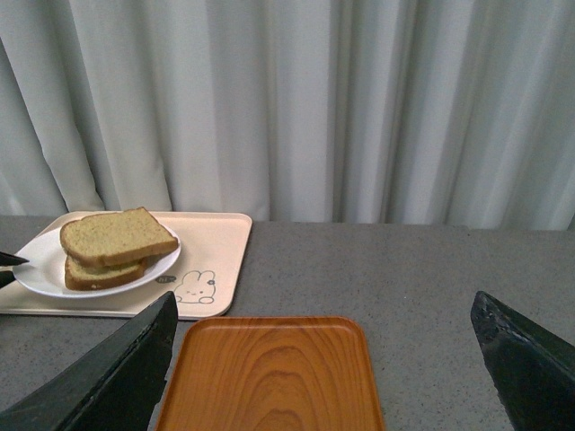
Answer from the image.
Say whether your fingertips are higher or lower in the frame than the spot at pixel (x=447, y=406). higher
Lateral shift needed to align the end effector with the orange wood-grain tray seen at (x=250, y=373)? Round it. left: 2 in
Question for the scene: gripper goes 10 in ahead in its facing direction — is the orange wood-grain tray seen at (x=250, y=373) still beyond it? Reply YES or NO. NO
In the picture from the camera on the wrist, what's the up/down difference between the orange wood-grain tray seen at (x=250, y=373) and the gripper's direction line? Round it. down: 11 in
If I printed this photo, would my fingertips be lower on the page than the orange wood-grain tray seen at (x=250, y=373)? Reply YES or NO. NO
